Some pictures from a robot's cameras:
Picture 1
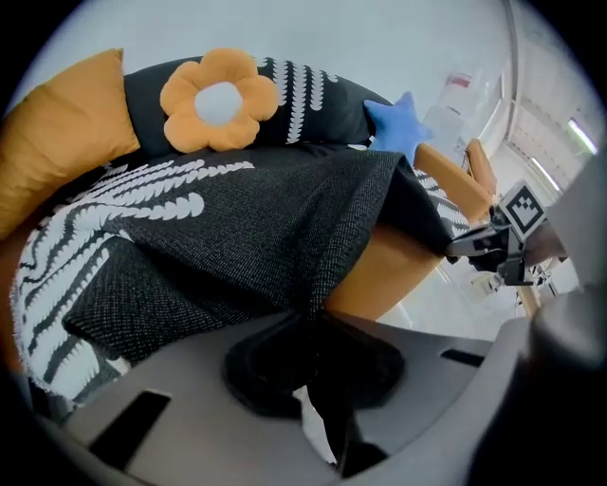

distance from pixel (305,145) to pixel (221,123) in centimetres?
~25.6 cm

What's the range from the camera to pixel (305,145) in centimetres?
Maybe 40.9 cm.

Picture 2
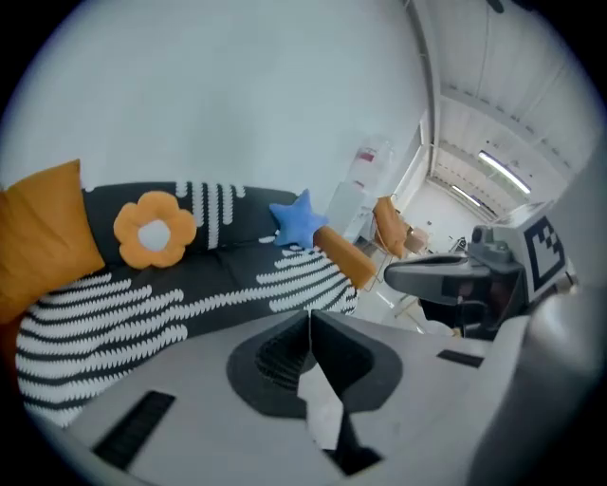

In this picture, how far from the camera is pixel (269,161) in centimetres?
Around 66.8 cm.

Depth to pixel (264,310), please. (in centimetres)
Roughly 48.5 cm.

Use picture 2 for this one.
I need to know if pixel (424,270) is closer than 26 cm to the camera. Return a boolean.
true

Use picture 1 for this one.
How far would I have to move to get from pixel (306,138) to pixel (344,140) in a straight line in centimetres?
It comes to 17.3 cm.

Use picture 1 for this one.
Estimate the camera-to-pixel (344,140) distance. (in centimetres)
51.8 cm from the camera.

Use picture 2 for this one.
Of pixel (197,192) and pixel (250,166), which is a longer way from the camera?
My answer is pixel (250,166).

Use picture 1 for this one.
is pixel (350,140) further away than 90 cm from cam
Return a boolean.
false

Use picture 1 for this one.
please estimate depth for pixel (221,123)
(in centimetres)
About 28.0 cm from the camera.

